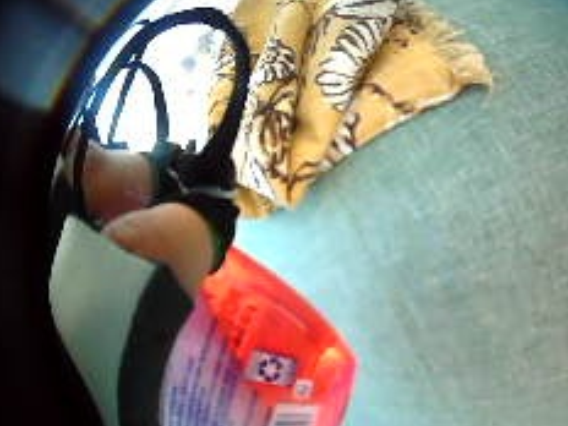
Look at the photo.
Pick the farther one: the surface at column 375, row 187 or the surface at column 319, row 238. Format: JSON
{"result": "surface at column 319, row 238"}
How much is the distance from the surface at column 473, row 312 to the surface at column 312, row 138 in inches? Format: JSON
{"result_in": 4.6}
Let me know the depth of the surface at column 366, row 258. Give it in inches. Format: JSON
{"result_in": 3.9}
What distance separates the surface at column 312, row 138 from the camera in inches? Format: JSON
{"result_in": 4.0}
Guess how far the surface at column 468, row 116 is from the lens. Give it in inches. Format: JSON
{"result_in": 2.0}
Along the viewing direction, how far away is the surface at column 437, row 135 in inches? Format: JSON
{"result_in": 2.5}
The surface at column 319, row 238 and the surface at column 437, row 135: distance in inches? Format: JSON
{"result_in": 3.6}
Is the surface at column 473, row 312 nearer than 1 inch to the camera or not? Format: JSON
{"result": false}
